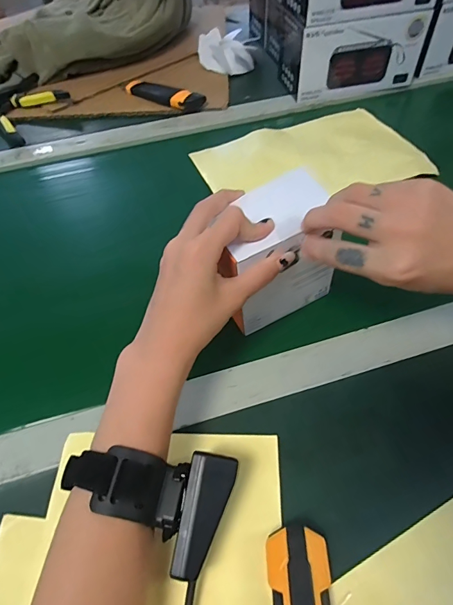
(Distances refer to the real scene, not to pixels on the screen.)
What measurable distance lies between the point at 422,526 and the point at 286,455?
0.099 m

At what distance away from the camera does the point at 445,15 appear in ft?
1.879

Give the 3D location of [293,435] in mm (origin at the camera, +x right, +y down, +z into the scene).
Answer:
(52, 104, 296)

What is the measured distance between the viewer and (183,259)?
25.4 centimetres

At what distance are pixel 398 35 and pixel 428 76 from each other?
0.362ft

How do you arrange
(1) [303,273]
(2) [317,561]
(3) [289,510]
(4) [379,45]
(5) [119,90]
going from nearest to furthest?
(2) [317,561] < (3) [289,510] < (1) [303,273] < (4) [379,45] < (5) [119,90]

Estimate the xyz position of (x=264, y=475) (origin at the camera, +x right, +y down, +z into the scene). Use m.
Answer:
(0.027, 0.125, 0.275)

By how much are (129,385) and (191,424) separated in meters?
0.084

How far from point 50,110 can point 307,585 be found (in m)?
0.702

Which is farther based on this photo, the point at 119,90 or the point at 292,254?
the point at 119,90

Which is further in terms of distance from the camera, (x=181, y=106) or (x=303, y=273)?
(x=181, y=106)

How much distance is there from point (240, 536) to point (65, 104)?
65.6cm

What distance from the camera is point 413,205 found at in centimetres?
22.4

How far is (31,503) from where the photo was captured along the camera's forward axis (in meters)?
0.275

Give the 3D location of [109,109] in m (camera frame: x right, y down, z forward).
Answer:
(-0.188, -0.310, 0.610)

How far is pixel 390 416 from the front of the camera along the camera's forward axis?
1.000ft

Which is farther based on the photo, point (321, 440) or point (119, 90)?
point (119, 90)

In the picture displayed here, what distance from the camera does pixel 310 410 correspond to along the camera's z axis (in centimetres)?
31.0

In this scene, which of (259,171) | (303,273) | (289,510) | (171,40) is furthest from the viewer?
(171,40)

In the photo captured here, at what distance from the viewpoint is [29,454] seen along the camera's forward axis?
29.7 cm

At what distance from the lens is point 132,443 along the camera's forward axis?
0.224 metres

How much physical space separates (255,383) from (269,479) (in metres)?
0.076

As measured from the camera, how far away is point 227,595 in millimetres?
239
